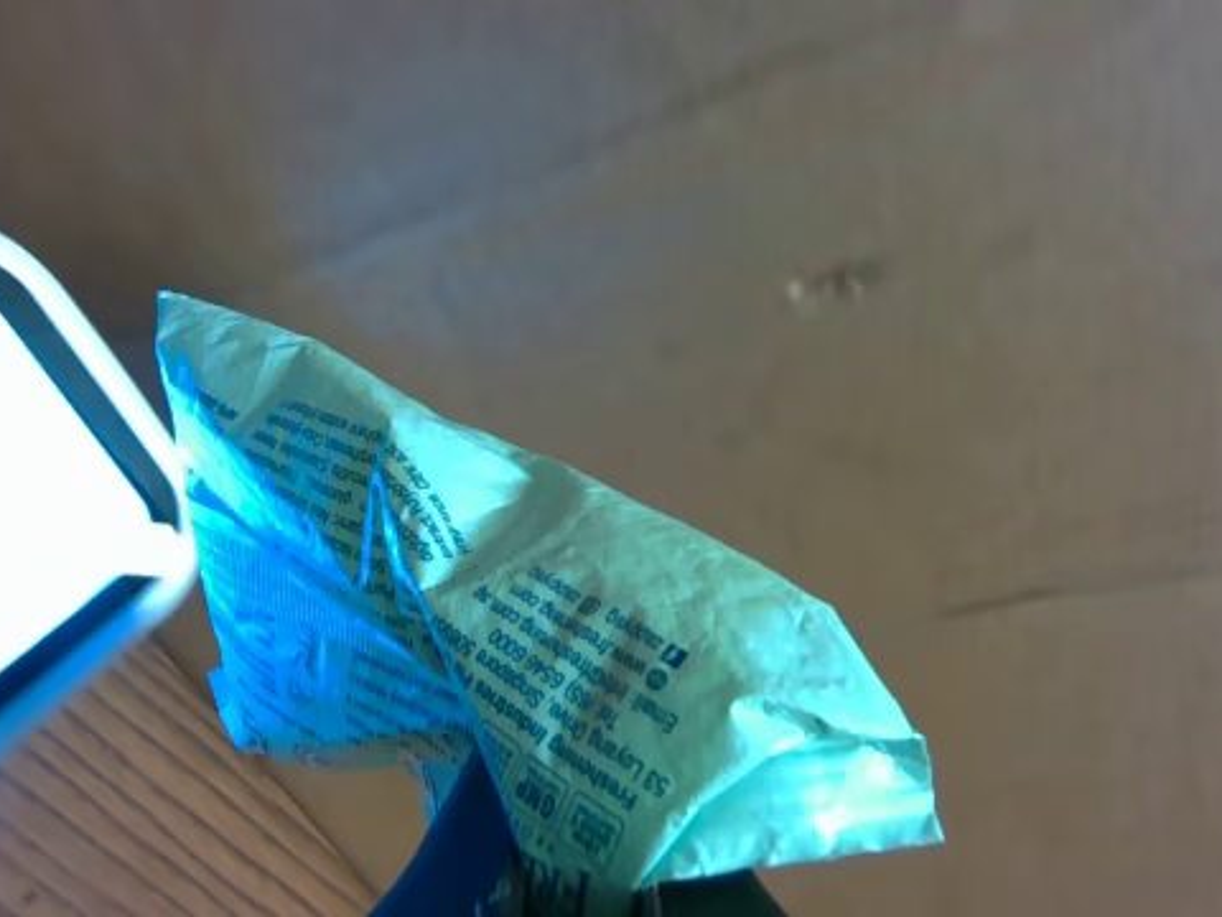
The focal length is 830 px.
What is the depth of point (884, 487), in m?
0.199
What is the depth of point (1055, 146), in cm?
15.6
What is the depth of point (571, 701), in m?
0.074
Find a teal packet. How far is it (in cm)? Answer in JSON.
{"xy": [467, 607], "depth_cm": 8.1}
